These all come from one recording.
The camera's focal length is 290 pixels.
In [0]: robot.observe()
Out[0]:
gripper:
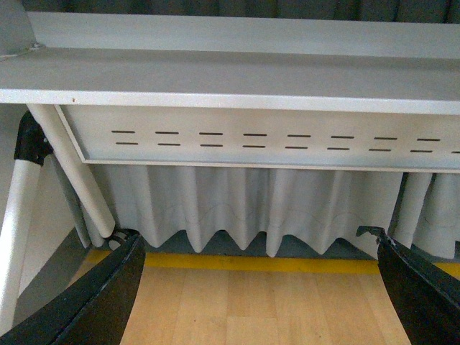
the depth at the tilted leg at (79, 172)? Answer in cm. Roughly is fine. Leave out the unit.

62

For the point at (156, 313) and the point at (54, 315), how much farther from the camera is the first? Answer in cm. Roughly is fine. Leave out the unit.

63

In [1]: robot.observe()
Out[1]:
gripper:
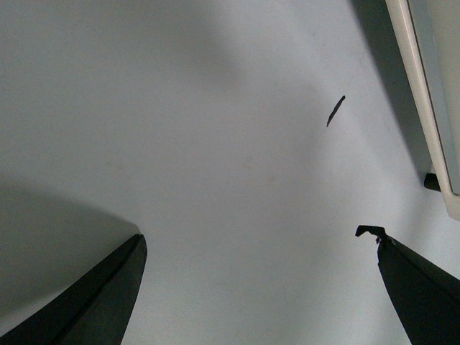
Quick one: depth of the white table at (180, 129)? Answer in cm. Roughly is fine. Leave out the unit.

10

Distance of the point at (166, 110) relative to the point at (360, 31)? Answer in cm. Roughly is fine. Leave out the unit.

14

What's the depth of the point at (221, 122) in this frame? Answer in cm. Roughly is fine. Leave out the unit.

12

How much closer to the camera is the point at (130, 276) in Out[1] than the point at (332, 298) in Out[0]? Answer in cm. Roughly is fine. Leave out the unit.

65

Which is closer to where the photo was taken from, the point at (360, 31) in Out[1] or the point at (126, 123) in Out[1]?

point at (126, 123) in Out[1]

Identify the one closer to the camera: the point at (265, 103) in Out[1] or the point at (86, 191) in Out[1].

point at (86, 191) in Out[1]

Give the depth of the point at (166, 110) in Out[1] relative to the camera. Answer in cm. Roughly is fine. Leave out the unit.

10

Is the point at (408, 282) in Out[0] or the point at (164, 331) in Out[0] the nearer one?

point at (408, 282) in Out[0]

